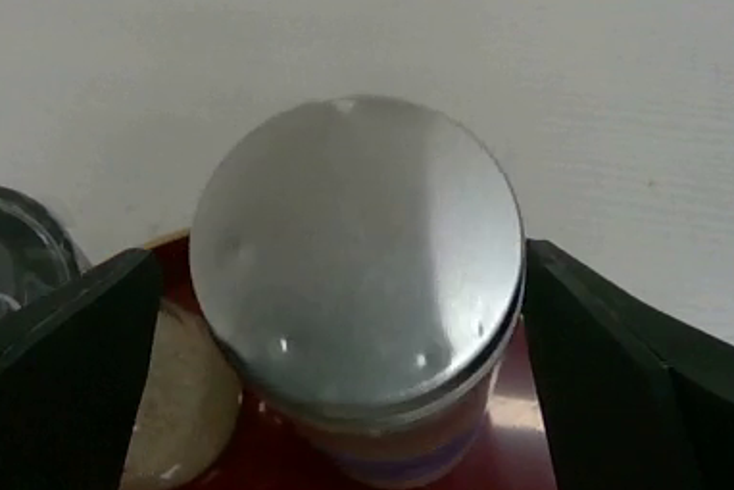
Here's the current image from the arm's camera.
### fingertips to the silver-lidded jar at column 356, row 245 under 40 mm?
Yes

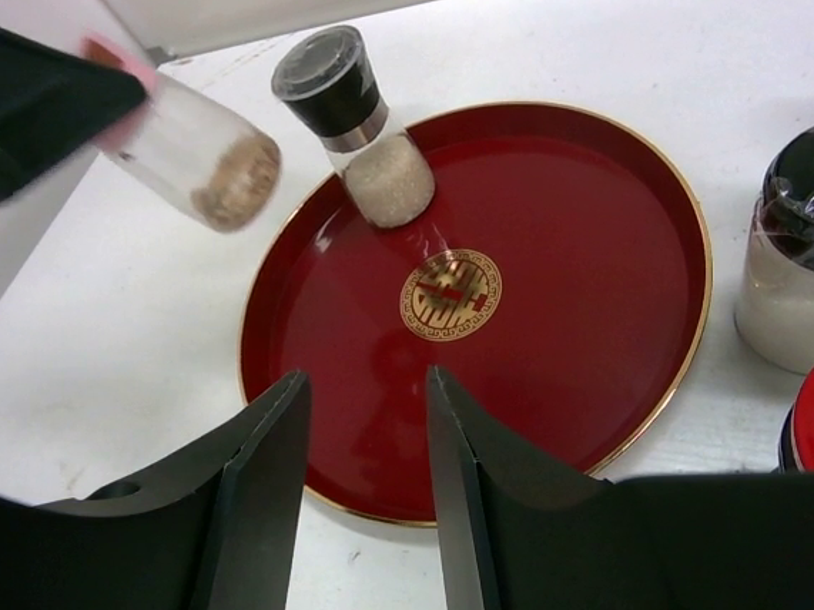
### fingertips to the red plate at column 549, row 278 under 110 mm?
No

